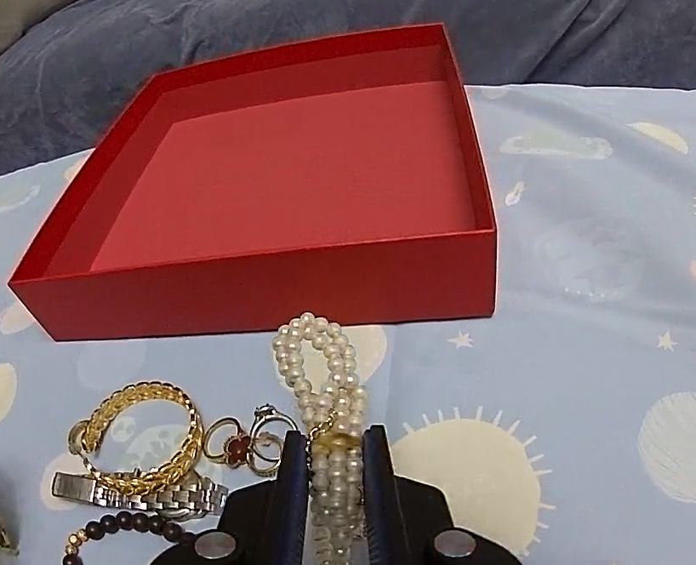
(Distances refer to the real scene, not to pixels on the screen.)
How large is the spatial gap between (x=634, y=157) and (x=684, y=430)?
0.176 m

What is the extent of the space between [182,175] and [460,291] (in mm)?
233

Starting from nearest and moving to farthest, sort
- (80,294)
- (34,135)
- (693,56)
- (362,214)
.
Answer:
(80,294) → (362,214) → (693,56) → (34,135)

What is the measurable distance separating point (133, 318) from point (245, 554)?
0.197m

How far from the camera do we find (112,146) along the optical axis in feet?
1.103

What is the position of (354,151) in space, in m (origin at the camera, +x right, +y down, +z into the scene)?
(0.004, -0.086, 0.336)

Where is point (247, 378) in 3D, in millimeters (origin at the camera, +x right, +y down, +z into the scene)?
(-45, 42, 228)

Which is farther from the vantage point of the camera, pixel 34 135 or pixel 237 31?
pixel 34 135

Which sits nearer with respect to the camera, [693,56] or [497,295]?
[497,295]

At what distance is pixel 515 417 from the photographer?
0.628 ft

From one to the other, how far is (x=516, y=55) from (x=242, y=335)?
0.686 m

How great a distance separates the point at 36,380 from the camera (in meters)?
0.249

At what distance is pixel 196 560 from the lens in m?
0.066

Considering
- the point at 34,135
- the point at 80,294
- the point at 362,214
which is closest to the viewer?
the point at 80,294

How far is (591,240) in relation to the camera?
244 mm

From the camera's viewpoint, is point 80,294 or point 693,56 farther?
point 693,56

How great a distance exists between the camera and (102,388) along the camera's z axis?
9.35 inches

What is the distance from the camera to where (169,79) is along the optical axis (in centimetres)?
39.4

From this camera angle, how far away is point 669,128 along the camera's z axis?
1.010 feet

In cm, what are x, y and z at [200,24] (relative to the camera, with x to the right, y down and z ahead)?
(-24.3, -43.6, 77.9)

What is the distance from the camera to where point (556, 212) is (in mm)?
262

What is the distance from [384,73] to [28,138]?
87.1 centimetres

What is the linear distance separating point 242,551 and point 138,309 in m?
0.192
